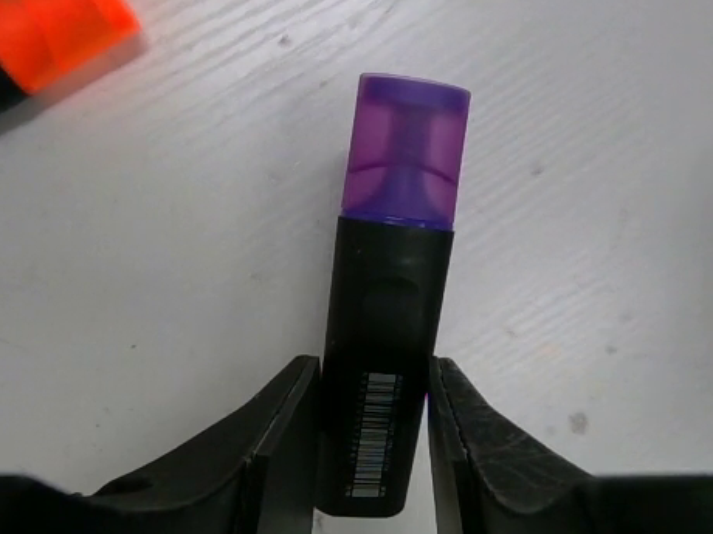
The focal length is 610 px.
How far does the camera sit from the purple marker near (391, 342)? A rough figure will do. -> 14 cm
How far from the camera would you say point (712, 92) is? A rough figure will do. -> 19 cm
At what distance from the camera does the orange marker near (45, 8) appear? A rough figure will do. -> 15 cm
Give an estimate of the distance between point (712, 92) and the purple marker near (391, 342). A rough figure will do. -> 14 cm
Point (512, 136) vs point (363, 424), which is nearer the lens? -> point (363, 424)
